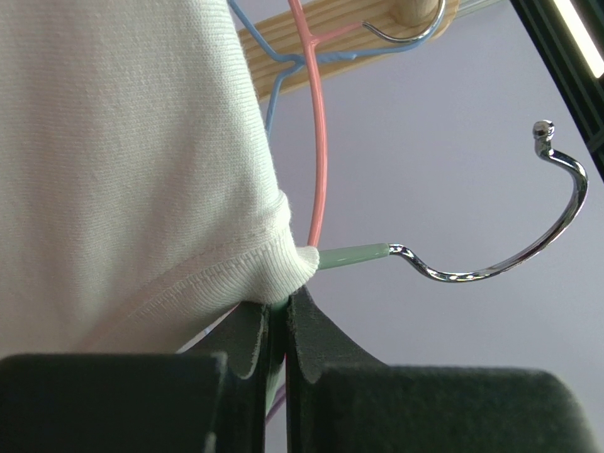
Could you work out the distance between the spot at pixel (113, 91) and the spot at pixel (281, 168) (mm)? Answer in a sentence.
The real-world distance between the spot at pixel (113, 91) and the spot at pixel (281, 168) is approximately 867 millimeters.
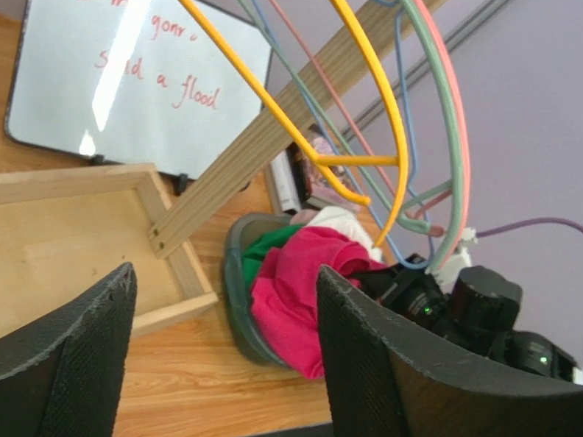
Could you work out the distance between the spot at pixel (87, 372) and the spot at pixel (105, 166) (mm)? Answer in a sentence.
The real-world distance between the spot at pixel (87, 372) and the spot at pixel (105, 166) is approximately 611 millimeters.
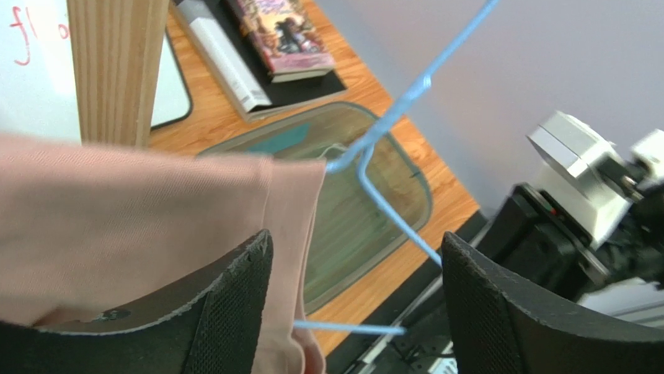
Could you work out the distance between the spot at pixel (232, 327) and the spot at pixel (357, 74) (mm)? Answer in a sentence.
The real-world distance between the spot at pixel (232, 327) and the spot at pixel (357, 74) is approximately 809 millimeters.
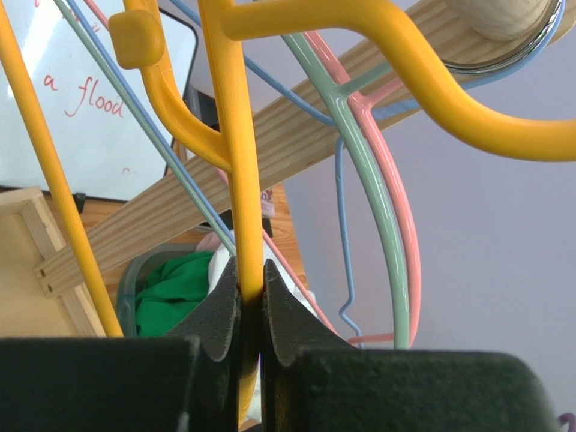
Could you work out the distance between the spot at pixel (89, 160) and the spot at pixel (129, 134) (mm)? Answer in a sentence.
The real-world distance between the spot at pixel (89, 160) and the spot at pixel (129, 134) is approximately 73 millimeters.
